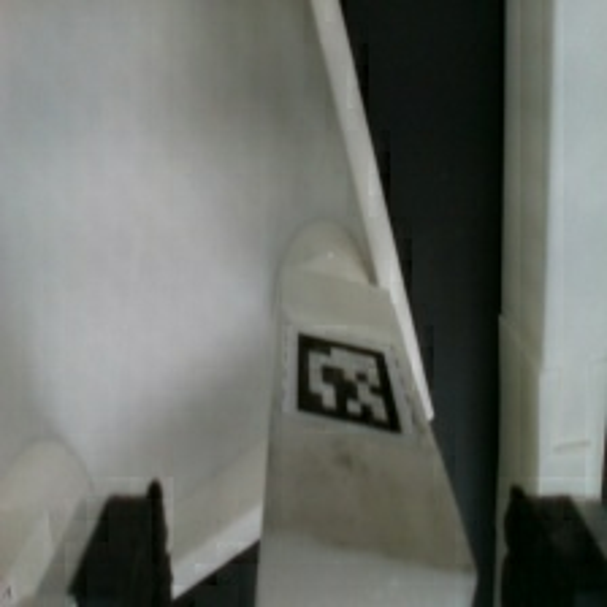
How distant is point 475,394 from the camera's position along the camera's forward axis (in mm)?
164

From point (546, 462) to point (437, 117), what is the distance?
7.2 cm

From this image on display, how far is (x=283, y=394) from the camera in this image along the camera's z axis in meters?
0.082

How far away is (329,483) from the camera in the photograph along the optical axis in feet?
0.223

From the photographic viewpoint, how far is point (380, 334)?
102mm

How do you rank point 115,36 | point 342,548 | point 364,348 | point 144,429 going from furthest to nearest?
point 144,429 → point 115,36 → point 364,348 → point 342,548

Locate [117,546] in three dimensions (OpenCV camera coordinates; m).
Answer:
(-0.031, 0.023, 0.071)

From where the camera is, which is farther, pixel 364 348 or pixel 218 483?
pixel 218 483

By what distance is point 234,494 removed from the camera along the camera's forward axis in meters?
0.161

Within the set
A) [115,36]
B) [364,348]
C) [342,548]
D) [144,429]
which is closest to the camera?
[342,548]

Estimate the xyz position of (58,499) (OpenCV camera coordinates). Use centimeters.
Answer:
(-8.9, 4.1, 15.4)

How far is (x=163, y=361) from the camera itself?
158 millimetres

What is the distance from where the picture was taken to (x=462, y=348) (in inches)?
6.32

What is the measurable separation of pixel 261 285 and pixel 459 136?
0.075m

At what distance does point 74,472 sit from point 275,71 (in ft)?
0.369

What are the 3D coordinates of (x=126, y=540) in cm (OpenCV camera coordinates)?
(-3.0, 2.3, 7.2)

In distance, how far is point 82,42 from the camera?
139 mm

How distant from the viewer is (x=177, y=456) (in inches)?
6.48

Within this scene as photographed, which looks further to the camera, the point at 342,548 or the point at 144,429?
the point at 144,429

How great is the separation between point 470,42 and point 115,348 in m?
0.138

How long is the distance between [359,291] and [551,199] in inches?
2.26

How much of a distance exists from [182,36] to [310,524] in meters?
0.109
